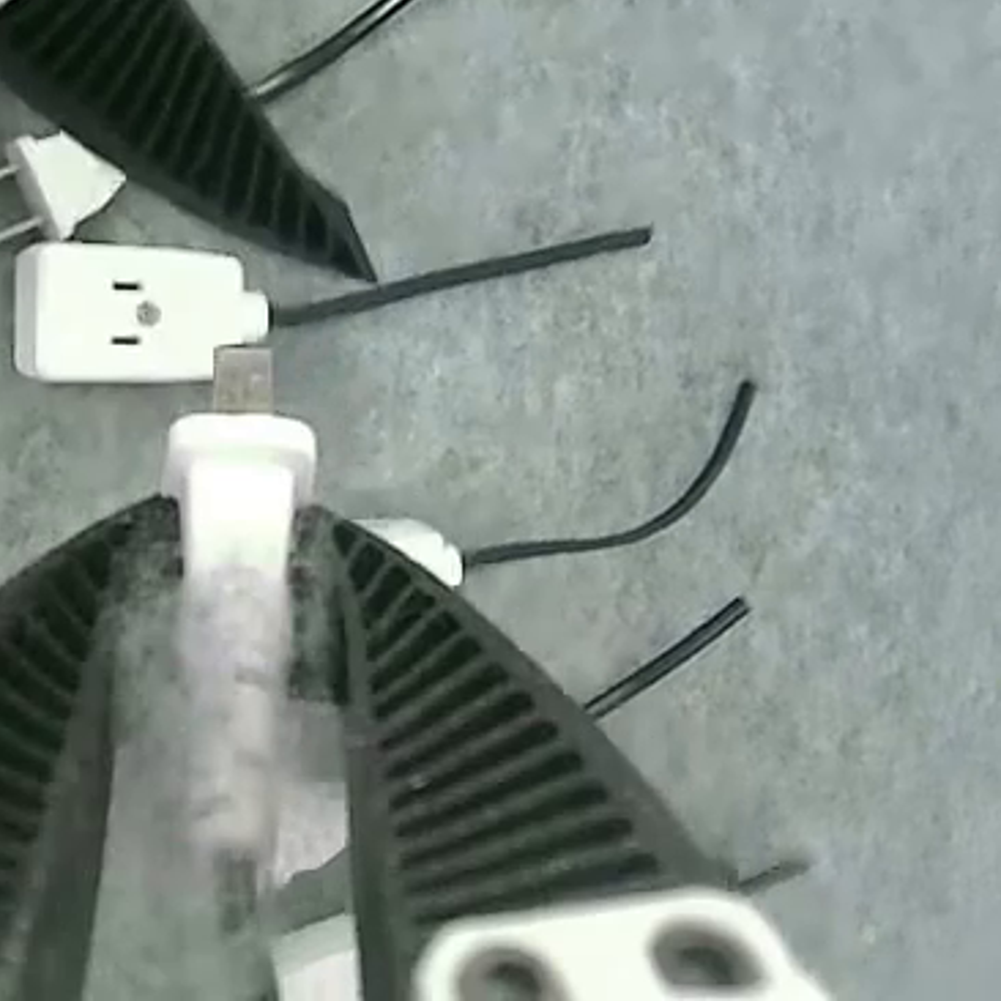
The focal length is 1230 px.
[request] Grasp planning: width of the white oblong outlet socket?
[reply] ~0.030 m
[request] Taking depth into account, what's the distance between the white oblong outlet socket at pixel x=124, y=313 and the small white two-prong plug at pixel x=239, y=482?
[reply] ~0.155 m
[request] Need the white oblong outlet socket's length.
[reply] ~0.058 m
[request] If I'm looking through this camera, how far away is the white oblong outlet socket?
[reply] ~0.273 m
